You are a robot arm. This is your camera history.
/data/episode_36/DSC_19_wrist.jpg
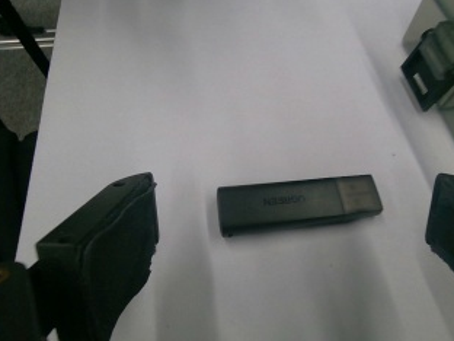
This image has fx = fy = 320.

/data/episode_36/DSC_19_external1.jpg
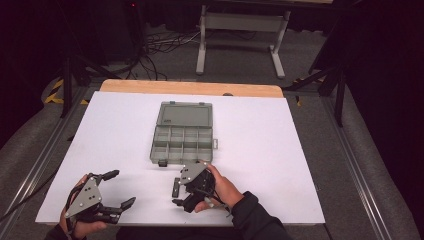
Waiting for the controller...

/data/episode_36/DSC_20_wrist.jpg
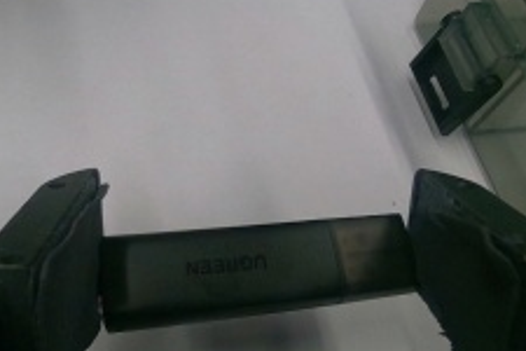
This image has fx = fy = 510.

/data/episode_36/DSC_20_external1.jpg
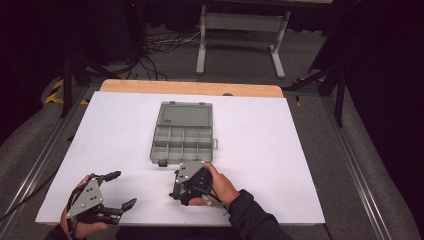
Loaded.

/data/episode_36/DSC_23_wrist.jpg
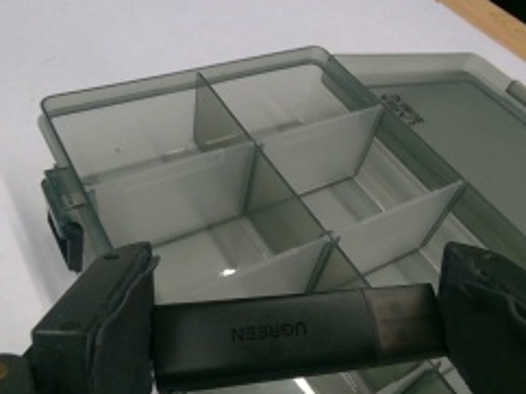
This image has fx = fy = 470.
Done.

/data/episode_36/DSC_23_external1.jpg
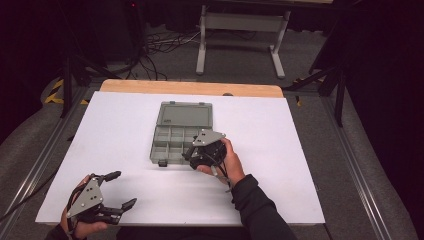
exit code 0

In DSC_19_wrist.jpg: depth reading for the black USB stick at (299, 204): 5 inches
